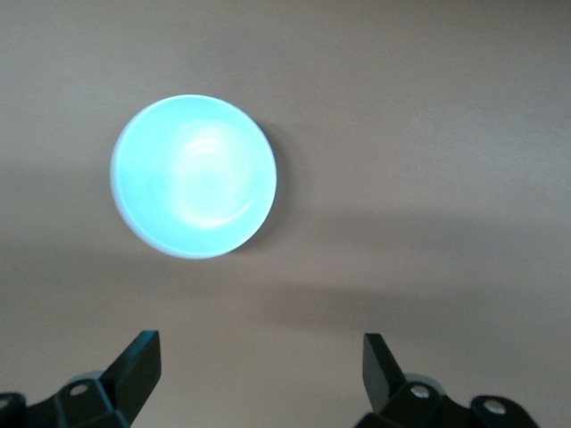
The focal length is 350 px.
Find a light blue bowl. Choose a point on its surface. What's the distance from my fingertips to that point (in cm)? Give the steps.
Where the fingertips would meet: pixel (265, 341), depth ≈ 16.4 cm
Light blue bowl: pixel (193, 164), depth ≈ 29.3 cm
Ahead = object depth − fingertip depth = 29.3 − 16.4 = 12.9 cm
Right of the fingertips ≈ -6.9 cm
Down from the fingertips ≈ -10.3 cm
Straight-line distance = √(ahead² + right² + down²) = √(12.9² + (-6.9)² + (-10.3)²) = 17.9 cm
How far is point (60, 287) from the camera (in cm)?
31.0
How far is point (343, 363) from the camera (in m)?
0.316
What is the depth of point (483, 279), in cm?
30.7
